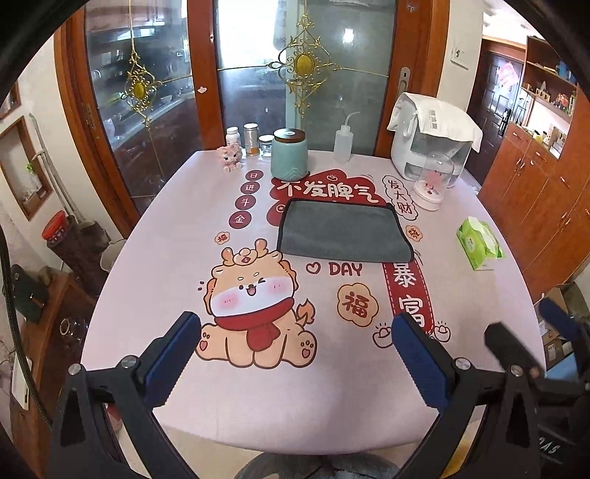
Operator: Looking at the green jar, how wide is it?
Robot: Approximately 10.1 centimetres.
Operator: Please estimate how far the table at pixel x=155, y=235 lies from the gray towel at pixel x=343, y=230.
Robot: Best guess: 46.7 centimetres.
